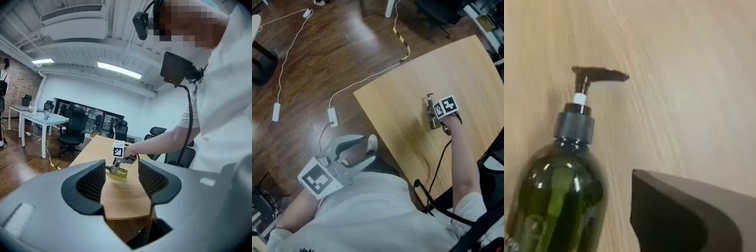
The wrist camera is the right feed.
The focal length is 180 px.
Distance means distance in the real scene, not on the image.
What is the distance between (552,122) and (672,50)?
5.21 inches

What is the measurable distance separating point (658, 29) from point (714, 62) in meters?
0.065

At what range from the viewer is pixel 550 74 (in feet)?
0.466

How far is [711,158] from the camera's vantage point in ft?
0.538

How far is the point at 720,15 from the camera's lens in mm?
205

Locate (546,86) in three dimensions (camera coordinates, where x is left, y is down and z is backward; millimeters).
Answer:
(69, -33, -139)

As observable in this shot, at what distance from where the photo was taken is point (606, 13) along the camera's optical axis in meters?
0.166

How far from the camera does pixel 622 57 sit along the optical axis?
6.41 inches

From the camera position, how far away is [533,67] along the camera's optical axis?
138mm

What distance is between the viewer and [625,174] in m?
0.144

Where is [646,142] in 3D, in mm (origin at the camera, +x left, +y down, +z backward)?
(-13, 13, -153)

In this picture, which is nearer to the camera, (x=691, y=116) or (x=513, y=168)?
(x=513, y=168)

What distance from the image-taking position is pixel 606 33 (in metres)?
0.163

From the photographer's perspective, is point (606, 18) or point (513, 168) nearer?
point (513, 168)

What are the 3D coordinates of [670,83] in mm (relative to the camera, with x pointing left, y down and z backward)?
(-38, -36, -167)

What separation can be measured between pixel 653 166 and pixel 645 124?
0.110ft

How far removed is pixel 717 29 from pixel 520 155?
0.794 ft

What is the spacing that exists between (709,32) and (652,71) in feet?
0.302

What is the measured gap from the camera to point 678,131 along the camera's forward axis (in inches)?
6.35

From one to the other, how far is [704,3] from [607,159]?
0.216 meters
